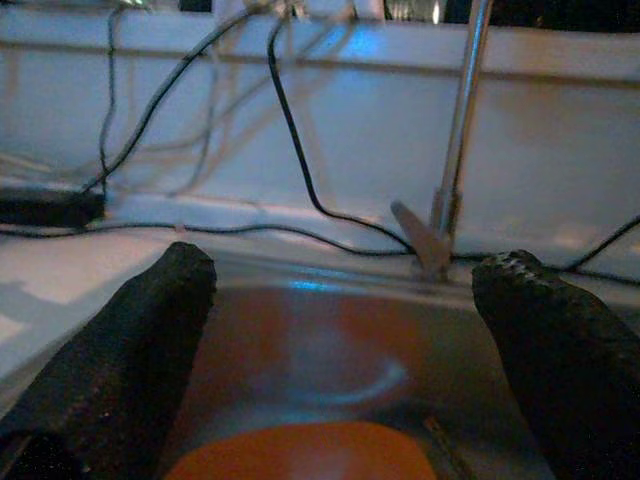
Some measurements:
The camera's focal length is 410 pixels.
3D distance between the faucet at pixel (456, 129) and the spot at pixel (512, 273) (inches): 12
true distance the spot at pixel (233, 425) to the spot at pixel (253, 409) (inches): 1
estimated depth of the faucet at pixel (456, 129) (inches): 14
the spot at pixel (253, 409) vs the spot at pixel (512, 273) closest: spot at pixel (512, 273)
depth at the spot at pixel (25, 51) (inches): 18
